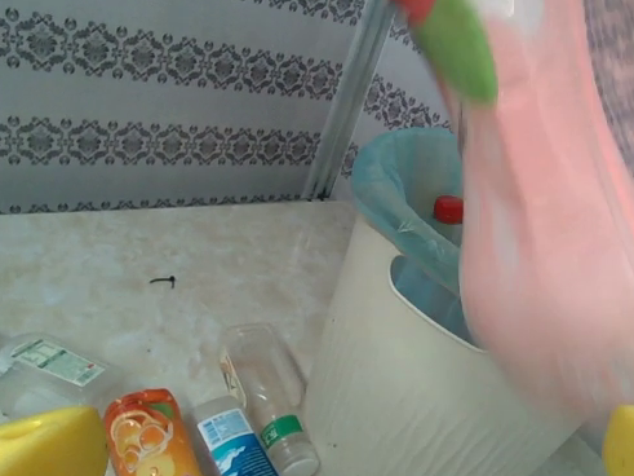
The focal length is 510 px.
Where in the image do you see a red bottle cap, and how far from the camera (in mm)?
[448,210], 485 mm

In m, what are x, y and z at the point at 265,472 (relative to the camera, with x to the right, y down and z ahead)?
(-0.041, 0.188, 0.409)

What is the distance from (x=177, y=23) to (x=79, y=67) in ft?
0.458

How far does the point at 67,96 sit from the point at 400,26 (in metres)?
0.511

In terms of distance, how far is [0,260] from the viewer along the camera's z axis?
1.970 ft

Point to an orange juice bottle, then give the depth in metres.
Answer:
[154,454], 0.394 metres

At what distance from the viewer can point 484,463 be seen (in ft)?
1.193

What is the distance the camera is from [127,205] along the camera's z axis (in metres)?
0.830

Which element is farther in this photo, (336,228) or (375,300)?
(336,228)

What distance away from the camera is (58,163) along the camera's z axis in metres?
0.735

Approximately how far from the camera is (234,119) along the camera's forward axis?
0.839 meters

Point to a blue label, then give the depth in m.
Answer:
(238, 457), 0.415 m

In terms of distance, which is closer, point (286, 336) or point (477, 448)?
point (477, 448)

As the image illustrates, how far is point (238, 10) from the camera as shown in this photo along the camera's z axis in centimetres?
73.4

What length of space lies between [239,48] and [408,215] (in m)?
0.550

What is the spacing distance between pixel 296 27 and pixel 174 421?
2.004 feet

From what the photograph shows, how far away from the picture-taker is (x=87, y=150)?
0.745m

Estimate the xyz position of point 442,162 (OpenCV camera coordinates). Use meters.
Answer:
(0.122, -0.073, 0.487)

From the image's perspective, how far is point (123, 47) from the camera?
68.6 centimetres

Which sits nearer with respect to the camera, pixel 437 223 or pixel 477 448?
pixel 477 448
